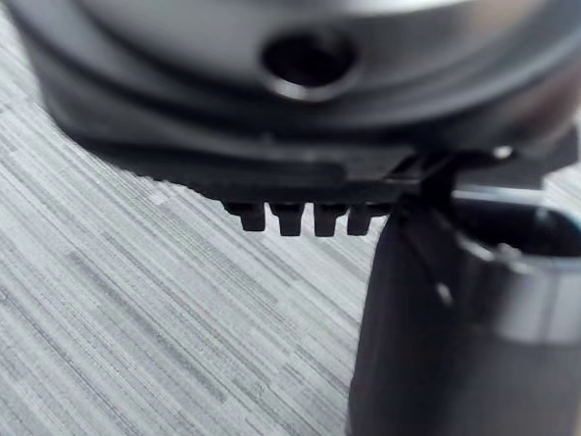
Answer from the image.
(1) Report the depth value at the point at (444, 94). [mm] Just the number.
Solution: 44
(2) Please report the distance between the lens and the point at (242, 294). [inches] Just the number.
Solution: 26.6
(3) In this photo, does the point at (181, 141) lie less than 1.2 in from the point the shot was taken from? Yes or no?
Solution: no
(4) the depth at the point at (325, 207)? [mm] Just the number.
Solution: 124
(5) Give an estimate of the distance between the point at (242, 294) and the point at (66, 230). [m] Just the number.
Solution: 0.402
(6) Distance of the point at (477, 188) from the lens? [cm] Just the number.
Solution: 5.0
